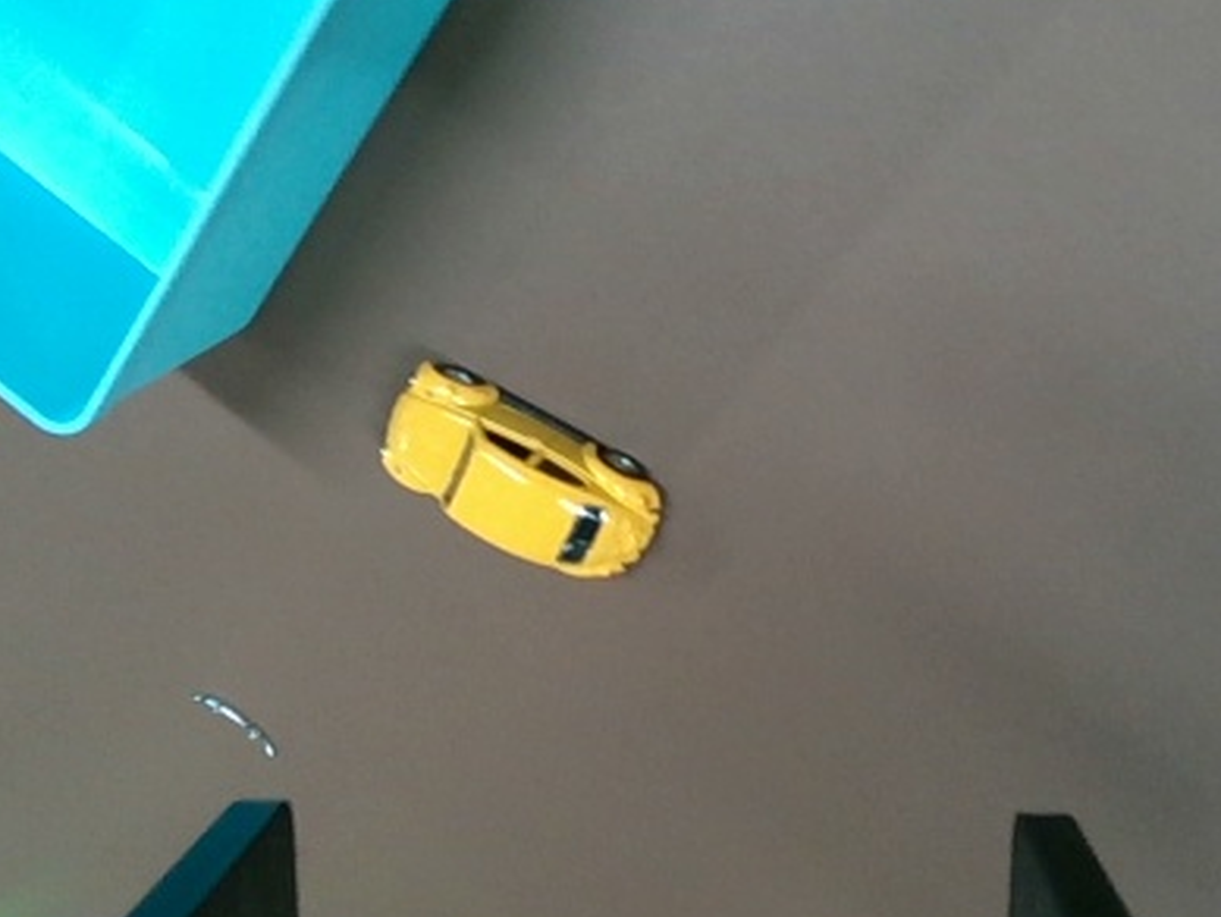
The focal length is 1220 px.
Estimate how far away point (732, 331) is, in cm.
43.7
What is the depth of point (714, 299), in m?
0.43
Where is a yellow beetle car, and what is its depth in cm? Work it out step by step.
Position in the image: (566, 500)
Opposite edges: (393, 410), (647, 546)
Size in pixels = sqrt((647 - 393)**2 + (546 - 410)**2) = 288 px
Physical size ~ 10.5 cm
Depth = focal length * physical size / size in pixels = 1220 * 10.5 / 288 = 44.5 cm
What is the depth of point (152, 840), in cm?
55.5
